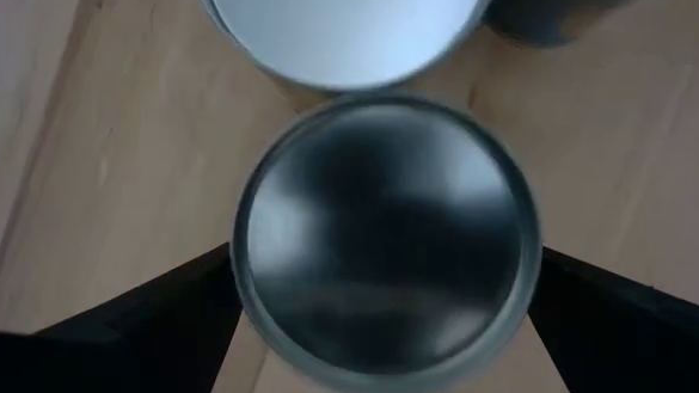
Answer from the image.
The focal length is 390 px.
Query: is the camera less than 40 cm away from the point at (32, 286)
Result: yes
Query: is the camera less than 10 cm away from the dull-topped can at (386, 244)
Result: yes
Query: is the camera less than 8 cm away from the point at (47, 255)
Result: no
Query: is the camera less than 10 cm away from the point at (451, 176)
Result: yes
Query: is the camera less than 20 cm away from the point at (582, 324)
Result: yes
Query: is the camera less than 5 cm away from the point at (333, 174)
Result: no
